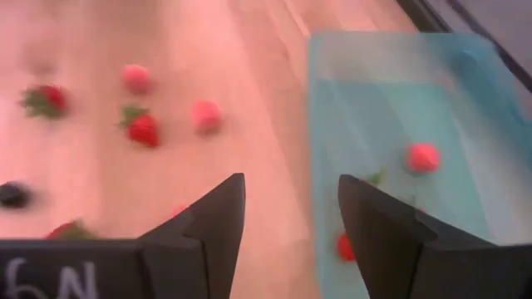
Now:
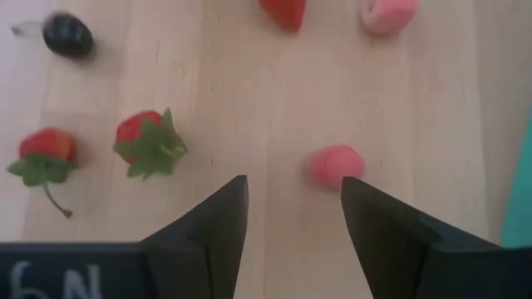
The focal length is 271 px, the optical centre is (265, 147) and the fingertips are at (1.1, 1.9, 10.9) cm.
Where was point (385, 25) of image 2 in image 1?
[206, 127]
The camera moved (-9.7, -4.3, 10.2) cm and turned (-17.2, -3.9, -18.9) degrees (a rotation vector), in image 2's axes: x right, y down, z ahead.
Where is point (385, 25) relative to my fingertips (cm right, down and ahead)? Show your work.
Same point in image 1: (206, 127)
Lens distortion: small
Corrected for the turn = (206, 127) rotated by (17.2, 3.9, 18.9) degrees = (245, 26)
Parallax in x = 245 - 385 = -140 px
Pixels from centre = 245 - 265 = -20 px
Depth = (focal length × move right - pixels from centre × move ahead) / parallax = (271 × (-9.7) - (-20) × 10.2) / (-140) = (-2628.7 - (-204)) / (-140) = -2424.7 / (-140) = 17.3 cm
Right of the camera ≈ 7.8 cm
Down from the camera ≈ -8.0 cm
From the fingertips = (right, down, depth) - fingertips = (7.8, -8.0, 17.3) - (1.1, 1.9, 10.9) = (6.7, -9.9, 6.4) cm
Between the fingers? no
